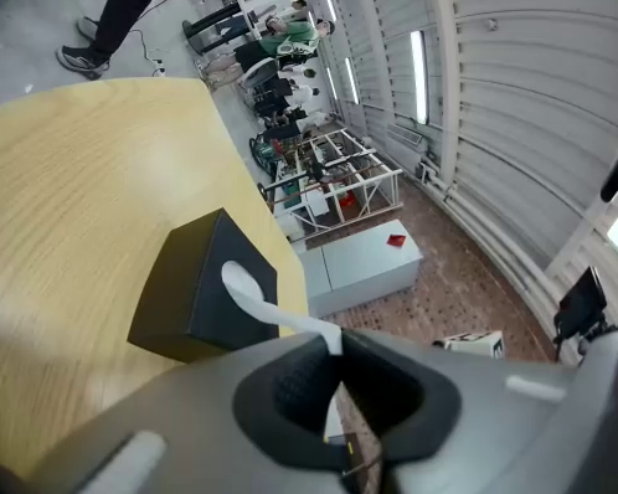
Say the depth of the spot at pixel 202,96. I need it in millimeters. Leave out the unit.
276

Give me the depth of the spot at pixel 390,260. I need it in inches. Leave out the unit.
58.5

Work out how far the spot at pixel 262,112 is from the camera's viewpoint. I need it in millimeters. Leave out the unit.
3616

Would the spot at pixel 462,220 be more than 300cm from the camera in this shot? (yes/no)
no

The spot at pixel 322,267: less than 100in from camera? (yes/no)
yes

